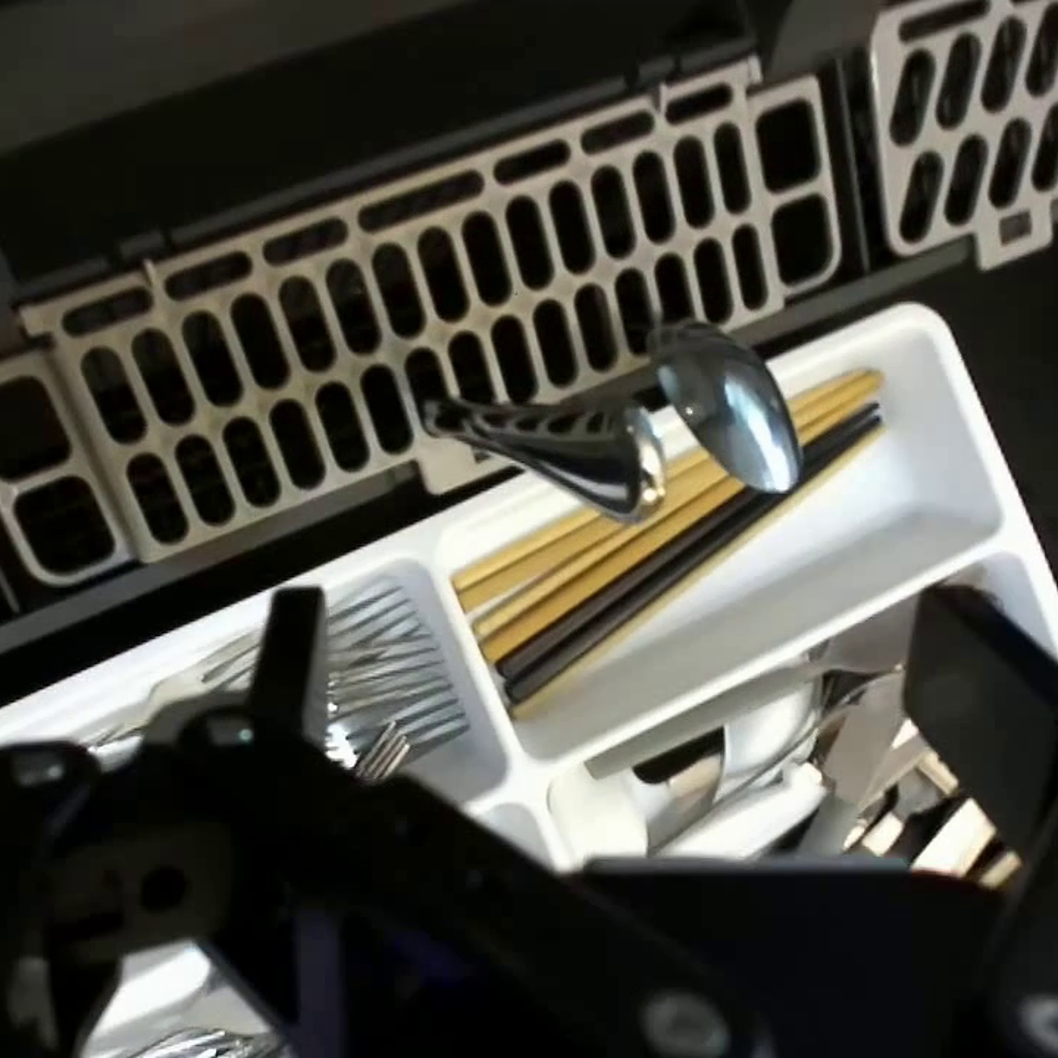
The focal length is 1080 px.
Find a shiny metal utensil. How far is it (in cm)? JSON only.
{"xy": [722, 391], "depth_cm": 25.4}
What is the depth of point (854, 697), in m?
0.425
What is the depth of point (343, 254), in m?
0.257
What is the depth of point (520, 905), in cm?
8.2
